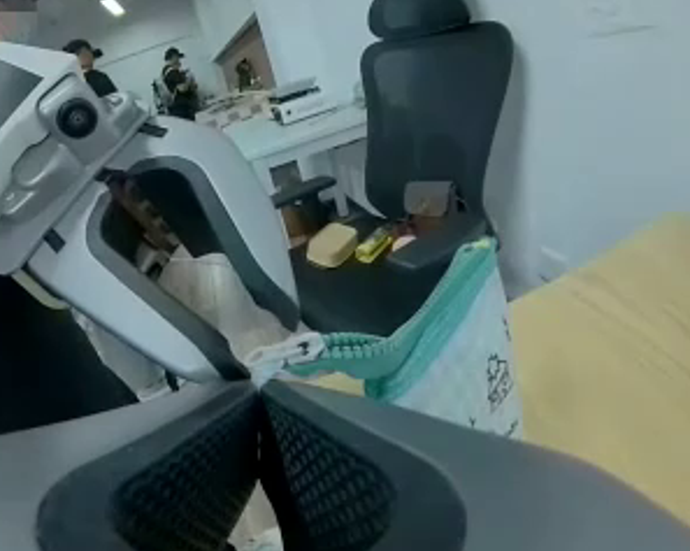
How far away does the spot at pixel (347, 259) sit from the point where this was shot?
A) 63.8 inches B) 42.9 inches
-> B
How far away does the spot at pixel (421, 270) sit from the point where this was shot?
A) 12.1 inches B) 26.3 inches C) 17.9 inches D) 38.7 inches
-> B
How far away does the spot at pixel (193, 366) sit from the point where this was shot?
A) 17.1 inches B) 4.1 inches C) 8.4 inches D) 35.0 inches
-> B
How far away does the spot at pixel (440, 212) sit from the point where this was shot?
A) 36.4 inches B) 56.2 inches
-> A
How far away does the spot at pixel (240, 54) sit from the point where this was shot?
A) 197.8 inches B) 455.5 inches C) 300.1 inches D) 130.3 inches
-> D
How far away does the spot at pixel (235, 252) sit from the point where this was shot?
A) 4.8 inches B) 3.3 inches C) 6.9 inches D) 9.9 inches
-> A
